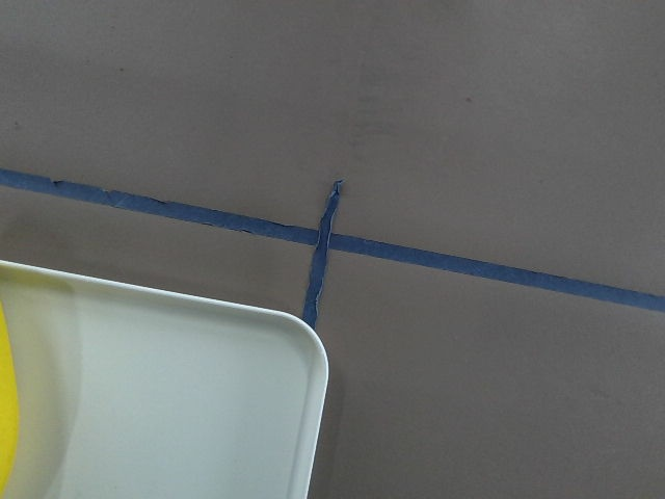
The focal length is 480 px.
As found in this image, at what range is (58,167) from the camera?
0.293m

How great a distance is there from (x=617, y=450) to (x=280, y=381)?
0.216 meters

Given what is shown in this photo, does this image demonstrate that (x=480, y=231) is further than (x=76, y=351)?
Yes

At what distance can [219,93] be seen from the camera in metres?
0.308

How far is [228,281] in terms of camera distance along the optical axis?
29.3 centimetres

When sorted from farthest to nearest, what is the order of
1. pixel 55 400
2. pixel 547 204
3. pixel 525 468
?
pixel 547 204
pixel 525 468
pixel 55 400

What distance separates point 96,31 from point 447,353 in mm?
301

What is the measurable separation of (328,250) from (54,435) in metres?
0.189

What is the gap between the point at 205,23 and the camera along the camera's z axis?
1.026ft

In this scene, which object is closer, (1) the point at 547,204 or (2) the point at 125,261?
(2) the point at 125,261

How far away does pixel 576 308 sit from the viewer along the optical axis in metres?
0.311

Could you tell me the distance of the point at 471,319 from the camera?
0.997 feet

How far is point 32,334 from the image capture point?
27.8 cm

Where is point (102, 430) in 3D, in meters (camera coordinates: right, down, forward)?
(-0.131, 0.102, 0.274)

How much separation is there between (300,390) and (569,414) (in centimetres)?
16.9

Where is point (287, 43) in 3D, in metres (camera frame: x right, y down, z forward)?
(-0.030, -0.137, 0.316)

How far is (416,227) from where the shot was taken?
308 millimetres

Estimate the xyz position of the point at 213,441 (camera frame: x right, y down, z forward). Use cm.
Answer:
(-6.9, 10.9, 27.9)

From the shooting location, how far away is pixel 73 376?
27.7cm

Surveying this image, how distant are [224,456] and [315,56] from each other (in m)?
0.254

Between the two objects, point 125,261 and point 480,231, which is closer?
point 125,261

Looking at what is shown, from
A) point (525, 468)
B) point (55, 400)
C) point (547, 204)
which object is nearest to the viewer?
point (55, 400)

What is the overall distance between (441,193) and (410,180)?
0.021 meters
